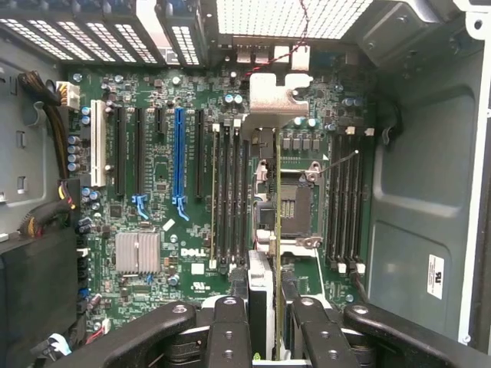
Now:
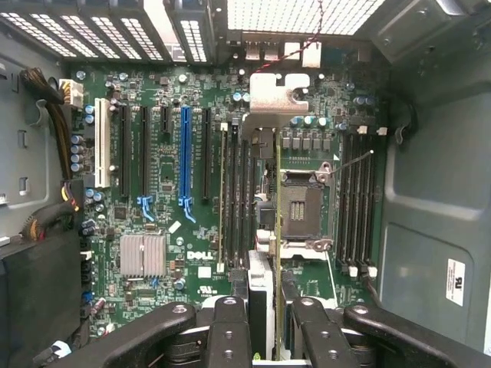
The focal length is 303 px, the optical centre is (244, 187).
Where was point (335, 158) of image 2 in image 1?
[324, 158]
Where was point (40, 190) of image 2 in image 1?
[37, 189]
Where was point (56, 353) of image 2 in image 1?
[52, 344]
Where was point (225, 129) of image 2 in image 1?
[217, 130]
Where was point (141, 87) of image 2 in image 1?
[136, 89]
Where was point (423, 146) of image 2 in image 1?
[407, 146]
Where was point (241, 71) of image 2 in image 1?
[233, 74]
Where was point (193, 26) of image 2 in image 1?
[184, 31]
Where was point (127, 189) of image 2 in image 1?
[122, 188]
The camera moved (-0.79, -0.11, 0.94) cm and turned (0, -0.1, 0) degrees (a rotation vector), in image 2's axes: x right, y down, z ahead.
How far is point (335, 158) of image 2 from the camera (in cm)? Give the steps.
In image 1: (324, 158)
Lens distortion: small
Without the rotation = (324, 158) rotated by (0, 0.1, 0) degrees = (325, 158)
Shift in x = 325 - 335 = -10 px
Pixels from centre = 325 - 244 = 81 px
Depth = (focal length * move right - pixels from centre * move ahead) / shift = (303 * (-0.79) - 81 * 0.94) / (-10) = (-239.37 - 76.14) / (-10) = -315.51 / (-10) = 31.6 cm
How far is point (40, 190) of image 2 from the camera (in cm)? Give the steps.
In image 1: (37, 189)
Lens distortion: small
Without the rotation = (37, 189) rotated by (0, 0.1, 0) degrees = (38, 189)
Shift in x = 38 - 40 = -2 px, too small to triangulate
Depth by eye ~ 26.6 cm
